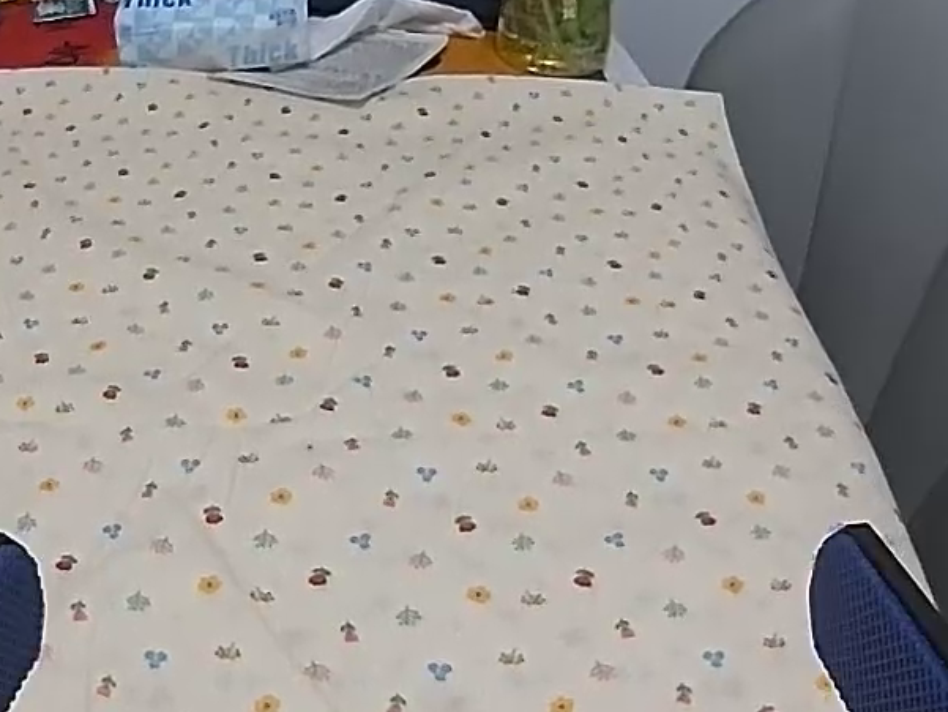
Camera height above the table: 26.0 cm.
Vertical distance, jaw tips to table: 16.1 cm.
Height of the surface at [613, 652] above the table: 0.0 cm.
